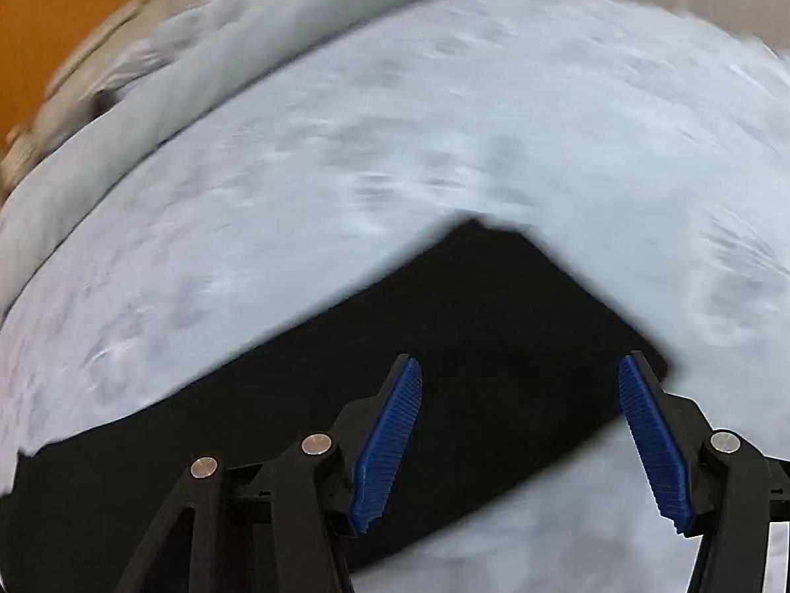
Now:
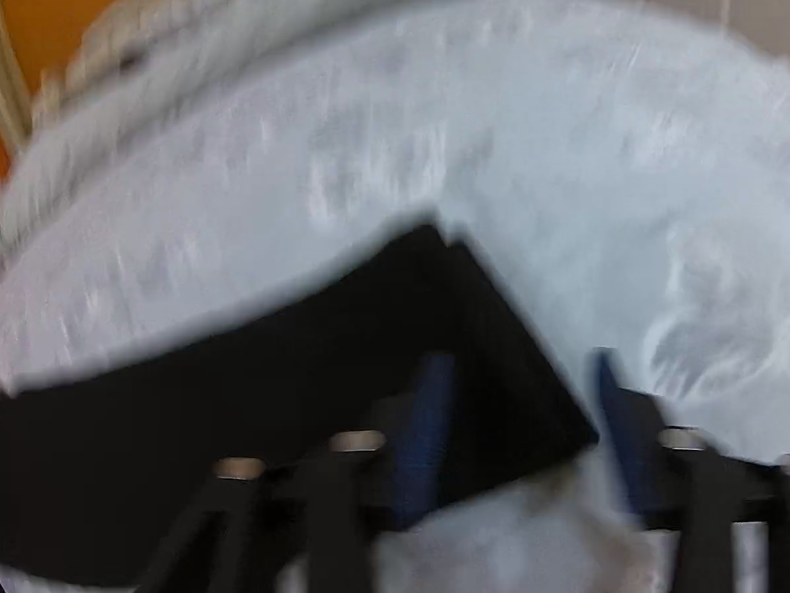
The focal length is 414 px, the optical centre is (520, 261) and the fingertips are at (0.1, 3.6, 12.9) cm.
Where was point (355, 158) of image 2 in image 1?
[380, 172]
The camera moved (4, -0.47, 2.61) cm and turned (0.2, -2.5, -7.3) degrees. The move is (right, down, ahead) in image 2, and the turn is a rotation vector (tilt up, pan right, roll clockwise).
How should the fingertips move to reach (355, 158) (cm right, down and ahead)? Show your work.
In image 1: (380, 172)
Lens distortion: too large to triangulate
Estimated depth: about 30.4 cm
Right of the camera: about -13.2 cm
Down from the camera: about -8.2 cm
Offset = (right, down, depth) - fingertips = (-13.2, -8.2, 30.4) - (0.1, 3.6, 12.9) = (-13.3, -11.8, 17.5) cm
Between the fingers? no
